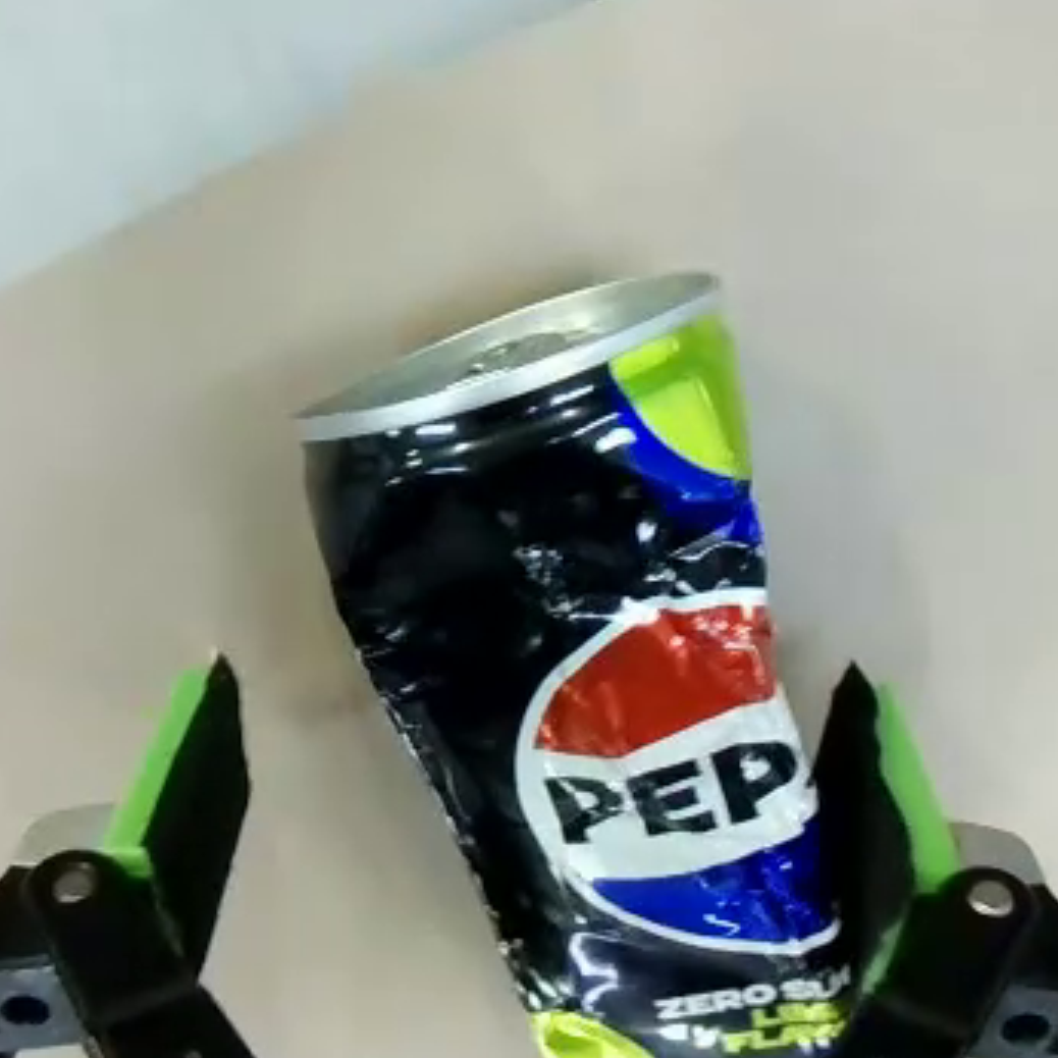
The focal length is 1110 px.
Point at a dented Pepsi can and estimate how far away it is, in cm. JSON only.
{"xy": [530, 493], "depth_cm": 11.2}
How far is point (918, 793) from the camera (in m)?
0.114
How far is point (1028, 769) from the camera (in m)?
0.166
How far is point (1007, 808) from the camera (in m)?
0.167
